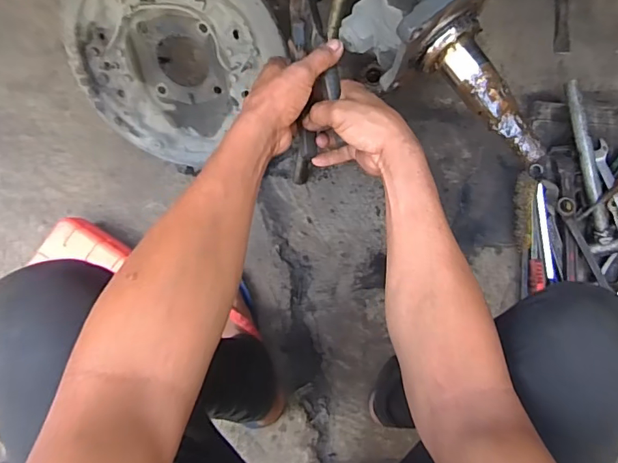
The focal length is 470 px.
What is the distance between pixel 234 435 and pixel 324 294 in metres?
0.28

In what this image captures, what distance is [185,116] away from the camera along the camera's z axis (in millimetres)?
828

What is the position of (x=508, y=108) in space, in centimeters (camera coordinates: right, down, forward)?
(18.6, -11.5, 41.1)

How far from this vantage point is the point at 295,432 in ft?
2.65

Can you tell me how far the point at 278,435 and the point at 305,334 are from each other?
17.4cm

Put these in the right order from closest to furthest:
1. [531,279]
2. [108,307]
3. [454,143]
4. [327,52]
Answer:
[108,307]
[327,52]
[531,279]
[454,143]

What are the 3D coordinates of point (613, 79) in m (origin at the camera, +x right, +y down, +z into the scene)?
(0.569, -0.286, 0.794)

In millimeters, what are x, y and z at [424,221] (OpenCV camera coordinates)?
(107, -9, 415)

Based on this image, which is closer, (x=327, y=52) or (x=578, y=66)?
(x=327, y=52)

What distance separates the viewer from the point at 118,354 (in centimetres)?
31.3

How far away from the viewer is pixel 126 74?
2.602ft

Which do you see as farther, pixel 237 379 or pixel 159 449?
pixel 237 379

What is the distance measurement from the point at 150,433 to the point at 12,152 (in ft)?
2.66

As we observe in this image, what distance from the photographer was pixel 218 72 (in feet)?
2.55

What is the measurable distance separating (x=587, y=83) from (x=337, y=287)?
0.60 meters

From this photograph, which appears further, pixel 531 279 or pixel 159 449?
pixel 531 279

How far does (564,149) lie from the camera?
78.6 cm

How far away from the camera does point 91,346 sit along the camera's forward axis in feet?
1.04

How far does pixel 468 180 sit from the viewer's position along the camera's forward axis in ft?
2.70

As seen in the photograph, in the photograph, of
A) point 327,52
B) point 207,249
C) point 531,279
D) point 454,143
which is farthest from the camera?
point 454,143

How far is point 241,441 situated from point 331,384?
0.590ft

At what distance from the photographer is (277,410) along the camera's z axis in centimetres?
77.2

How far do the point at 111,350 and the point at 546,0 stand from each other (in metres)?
0.93
